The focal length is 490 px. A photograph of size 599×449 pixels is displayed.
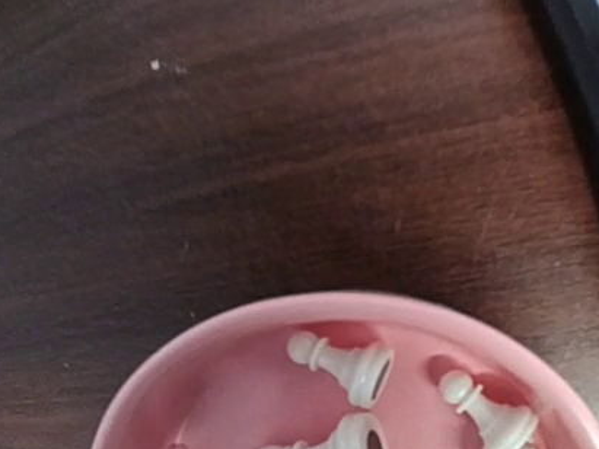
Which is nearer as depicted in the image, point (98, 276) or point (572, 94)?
point (572, 94)

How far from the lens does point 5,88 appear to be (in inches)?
6.07

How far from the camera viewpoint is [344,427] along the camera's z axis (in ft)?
0.348

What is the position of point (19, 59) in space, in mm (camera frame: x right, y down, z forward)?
(-103, -60, 153)

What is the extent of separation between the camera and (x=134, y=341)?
139mm

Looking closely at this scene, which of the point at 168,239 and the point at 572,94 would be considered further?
the point at 168,239

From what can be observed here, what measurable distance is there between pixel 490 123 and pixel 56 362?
0.498 ft

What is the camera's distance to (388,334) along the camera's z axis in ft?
0.362

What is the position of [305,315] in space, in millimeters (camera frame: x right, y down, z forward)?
(1, 17, 93)

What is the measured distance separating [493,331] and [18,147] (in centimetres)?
15.7

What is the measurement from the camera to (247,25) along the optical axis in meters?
0.135

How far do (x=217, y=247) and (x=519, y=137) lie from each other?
8.7 cm

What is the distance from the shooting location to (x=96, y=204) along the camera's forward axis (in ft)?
0.470

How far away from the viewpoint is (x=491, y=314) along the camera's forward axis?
11.9cm

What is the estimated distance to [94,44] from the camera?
0.146 m

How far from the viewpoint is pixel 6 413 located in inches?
5.94

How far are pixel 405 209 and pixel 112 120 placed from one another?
0.092 meters

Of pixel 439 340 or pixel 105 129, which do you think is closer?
pixel 439 340

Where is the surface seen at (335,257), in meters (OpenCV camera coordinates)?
(0.010, 0.009, 0.128)

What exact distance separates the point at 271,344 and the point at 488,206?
6.6 centimetres

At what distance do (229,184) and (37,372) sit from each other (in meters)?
0.094
